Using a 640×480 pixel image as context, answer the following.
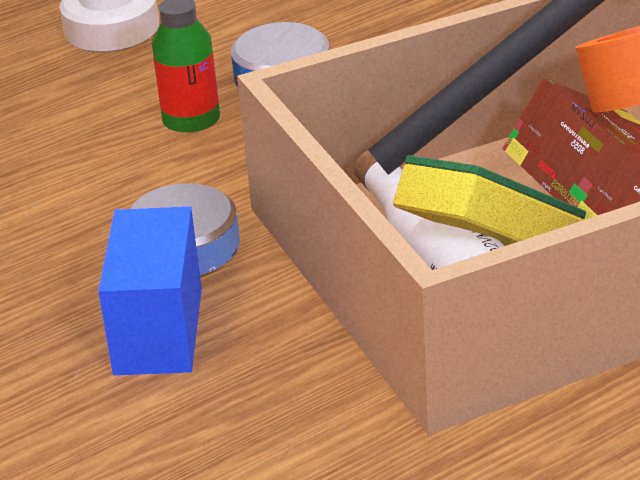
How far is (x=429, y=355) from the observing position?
3.627 ft

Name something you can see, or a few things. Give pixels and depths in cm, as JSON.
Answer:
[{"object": "bottle", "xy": [184, 69], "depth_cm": 143.4}]

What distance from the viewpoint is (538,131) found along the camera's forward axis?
4.231ft

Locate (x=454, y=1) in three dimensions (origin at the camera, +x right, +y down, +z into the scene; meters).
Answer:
(0.125, -0.221, 1.628)

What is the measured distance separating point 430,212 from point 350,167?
0.668 ft

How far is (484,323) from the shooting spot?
111.2 cm

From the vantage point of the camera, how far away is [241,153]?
56.58 inches

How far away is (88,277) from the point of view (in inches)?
51.58

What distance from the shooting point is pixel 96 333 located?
125.4 cm

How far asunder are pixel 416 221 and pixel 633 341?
0.577ft

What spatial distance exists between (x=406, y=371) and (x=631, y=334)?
0.157m

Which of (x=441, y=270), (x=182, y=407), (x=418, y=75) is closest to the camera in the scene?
(x=441, y=270)

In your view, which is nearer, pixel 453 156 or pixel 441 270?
pixel 441 270

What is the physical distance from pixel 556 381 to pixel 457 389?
7.8cm

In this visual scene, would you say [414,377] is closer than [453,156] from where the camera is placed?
Yes

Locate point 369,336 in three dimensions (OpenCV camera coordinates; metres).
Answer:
(0.034, 0.066, 1.195)

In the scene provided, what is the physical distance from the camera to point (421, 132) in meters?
1.291

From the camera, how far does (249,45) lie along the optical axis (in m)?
1.513
